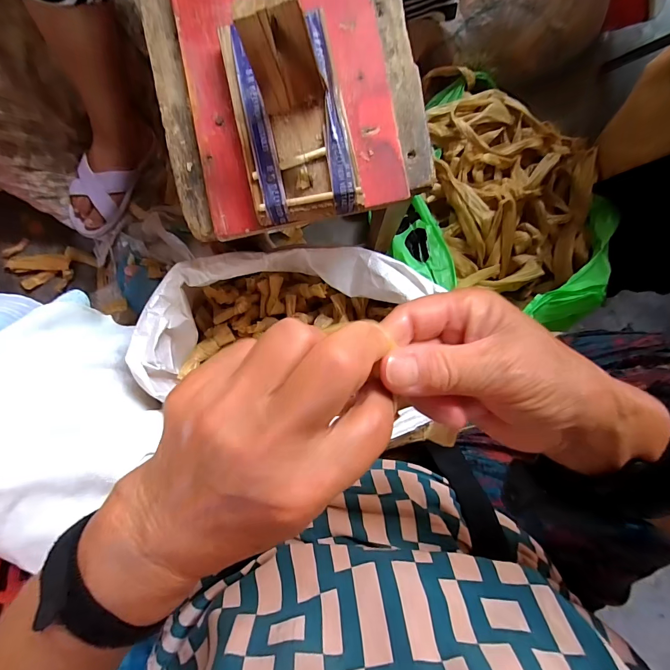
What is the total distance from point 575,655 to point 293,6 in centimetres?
42.3

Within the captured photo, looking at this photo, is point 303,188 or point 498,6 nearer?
point 303,188

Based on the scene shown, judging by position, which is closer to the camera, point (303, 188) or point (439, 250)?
point (303, 188)

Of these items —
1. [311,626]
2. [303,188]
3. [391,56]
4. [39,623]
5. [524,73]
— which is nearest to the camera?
[39,623]

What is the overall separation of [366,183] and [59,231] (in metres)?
0.763

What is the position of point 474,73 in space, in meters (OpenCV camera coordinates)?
(0.253, -0.476, 0.657)

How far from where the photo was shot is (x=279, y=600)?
25.9 centimetres

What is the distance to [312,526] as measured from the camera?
29.4 centimetres

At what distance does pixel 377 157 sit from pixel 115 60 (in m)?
0.507

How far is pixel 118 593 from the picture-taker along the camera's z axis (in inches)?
6.24

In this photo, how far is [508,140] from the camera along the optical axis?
2.126ft

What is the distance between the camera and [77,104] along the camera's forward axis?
623 mm

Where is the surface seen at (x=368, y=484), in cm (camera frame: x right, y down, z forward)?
(3.0, 13.5, 32.5)

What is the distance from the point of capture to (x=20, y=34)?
553mm

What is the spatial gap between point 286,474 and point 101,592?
11.1 cm

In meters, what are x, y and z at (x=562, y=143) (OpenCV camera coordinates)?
(0.403, -0.340, 0.641)

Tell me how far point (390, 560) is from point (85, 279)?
2.630 feet

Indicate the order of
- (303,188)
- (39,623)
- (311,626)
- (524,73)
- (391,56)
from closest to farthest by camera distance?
(39,623), (311,626), (303,188), (391,56), (524,73)

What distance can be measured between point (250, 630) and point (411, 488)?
0.160 metres

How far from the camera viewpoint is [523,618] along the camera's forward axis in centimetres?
22.9

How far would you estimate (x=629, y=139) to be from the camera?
55.0cm

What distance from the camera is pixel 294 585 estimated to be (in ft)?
0.864

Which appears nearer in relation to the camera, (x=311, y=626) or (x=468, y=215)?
(x=311, y=626)
